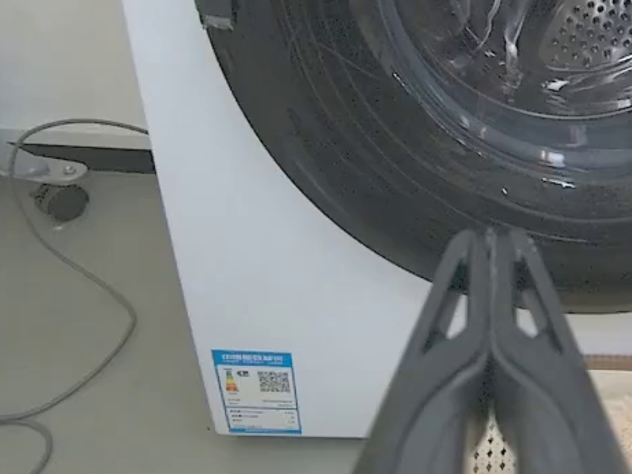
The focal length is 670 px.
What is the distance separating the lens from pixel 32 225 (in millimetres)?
1084

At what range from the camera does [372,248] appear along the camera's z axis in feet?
1.613

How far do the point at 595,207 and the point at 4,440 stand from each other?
2.071 feet

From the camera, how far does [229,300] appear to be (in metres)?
0.590

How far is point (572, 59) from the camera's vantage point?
1.526 feet

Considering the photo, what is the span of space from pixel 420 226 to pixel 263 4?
0.577 feet

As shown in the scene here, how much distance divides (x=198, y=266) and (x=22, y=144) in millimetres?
712

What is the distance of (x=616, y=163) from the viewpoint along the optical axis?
0.469 m

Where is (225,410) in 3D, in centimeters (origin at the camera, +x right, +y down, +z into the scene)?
(-8.0, 16.1, 67.3)

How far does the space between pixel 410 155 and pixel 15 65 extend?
85.8cm

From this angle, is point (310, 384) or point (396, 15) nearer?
point (396, 15)

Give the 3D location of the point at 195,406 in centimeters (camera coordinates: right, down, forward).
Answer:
(-12.2, 17.9, 77.5)

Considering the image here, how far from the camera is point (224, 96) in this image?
0.480 m

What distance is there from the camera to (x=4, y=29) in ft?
3.608

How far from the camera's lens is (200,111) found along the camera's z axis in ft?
1.614

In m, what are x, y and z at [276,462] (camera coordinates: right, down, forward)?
(-0.036, 0.222, 0.702)

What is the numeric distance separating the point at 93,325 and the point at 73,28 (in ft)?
1.477

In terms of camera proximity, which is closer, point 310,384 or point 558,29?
point 558,29

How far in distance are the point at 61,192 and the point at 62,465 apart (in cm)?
47.2

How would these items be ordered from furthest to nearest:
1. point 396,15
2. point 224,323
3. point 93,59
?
point 93,59 → point 224,323 → point 396,15

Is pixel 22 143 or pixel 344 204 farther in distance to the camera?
pixel 22 143

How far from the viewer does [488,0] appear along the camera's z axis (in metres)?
0.451

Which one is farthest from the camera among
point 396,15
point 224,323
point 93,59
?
point 93,59
